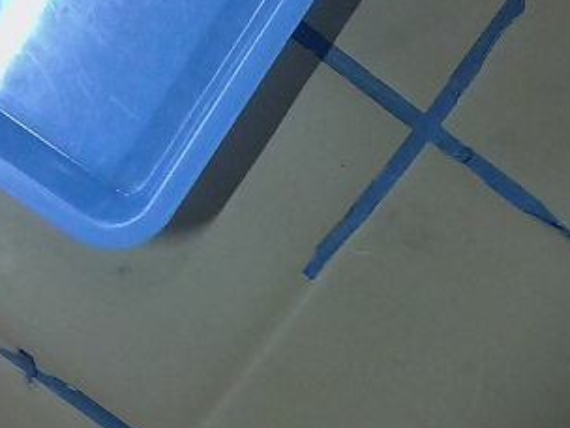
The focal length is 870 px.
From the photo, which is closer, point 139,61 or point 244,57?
point 244,57

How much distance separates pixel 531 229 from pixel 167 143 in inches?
7.64

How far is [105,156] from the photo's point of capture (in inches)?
18.73

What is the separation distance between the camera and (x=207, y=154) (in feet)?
1.418

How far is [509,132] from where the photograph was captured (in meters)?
0.433

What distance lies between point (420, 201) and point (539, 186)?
0.061 meters

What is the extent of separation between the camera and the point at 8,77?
478 millimetres

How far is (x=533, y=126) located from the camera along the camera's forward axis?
1.411 ft

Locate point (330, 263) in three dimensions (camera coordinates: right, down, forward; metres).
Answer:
(0.024, 0.026, 0.464)

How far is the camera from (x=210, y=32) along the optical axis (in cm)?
45.3

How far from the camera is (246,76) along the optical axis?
0.422m

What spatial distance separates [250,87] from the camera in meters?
0.422

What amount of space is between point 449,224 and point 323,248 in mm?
68

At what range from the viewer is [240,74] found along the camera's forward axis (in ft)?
1.383

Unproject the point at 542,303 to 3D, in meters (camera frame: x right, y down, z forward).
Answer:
(0.135, 0.047, 0.445)

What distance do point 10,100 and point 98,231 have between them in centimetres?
9.0

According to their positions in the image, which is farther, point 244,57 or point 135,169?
point 135,169

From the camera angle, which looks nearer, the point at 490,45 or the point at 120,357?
the point at 490,45

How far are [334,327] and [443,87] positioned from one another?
0.140m

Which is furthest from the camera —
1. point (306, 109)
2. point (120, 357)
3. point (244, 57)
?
point (120, 357)

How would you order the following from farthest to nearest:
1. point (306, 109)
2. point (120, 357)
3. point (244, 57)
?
point (120, 357)
point (306, 109)
point (244, 57)

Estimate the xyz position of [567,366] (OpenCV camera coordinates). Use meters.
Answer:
(0.150, 0.082, 0.449)

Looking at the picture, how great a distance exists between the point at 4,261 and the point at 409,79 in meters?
0.241
